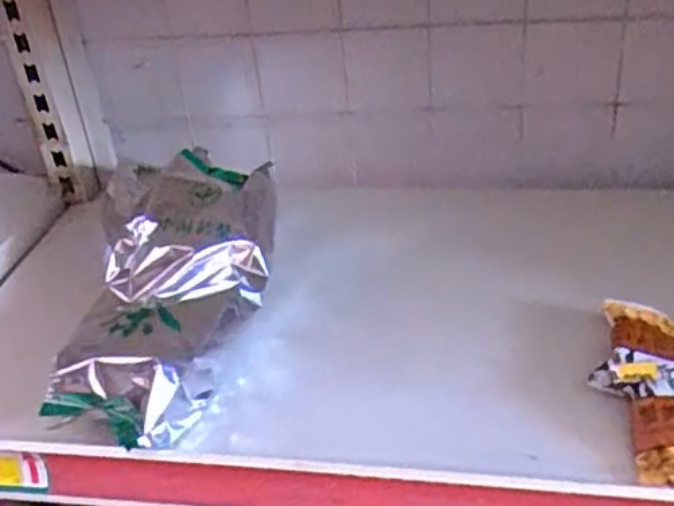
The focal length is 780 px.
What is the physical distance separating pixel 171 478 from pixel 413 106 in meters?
0.352

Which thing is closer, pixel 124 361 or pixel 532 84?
pixel 124 361

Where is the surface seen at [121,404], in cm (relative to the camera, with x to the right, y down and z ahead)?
(-11.3, 8.0, 41.2)

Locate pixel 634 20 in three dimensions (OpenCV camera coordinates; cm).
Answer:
(20.9, -16.3, 55.2)

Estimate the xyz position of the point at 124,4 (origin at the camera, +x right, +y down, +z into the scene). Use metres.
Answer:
(-0.165, -0.193, 0.609)

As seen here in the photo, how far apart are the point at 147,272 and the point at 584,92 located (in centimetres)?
34.5

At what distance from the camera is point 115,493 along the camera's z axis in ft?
1.372

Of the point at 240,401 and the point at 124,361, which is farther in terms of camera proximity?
the point at 240,401

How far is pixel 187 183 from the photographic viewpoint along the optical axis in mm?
499

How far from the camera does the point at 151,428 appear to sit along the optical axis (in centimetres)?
40.5

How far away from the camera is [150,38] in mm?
637

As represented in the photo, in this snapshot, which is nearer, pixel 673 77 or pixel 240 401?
pixel 240 401

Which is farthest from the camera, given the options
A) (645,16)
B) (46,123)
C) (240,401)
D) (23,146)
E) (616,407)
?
(23,146)

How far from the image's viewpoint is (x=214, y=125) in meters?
0.712

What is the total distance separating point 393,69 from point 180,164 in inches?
7.50

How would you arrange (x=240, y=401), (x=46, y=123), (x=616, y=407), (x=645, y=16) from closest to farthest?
1. (x=616, y=407)
2. (x=240, y=401)
3. (x=645, y=16)
4. (x=46, y=123)

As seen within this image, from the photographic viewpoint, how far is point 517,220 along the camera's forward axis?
0.561m

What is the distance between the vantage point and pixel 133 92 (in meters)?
0.687

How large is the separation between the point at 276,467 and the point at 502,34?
359mm

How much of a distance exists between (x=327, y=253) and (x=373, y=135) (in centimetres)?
13.3

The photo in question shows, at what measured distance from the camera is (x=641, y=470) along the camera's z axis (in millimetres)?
374

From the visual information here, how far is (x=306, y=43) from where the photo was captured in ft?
2.014

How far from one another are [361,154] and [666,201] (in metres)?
0.245
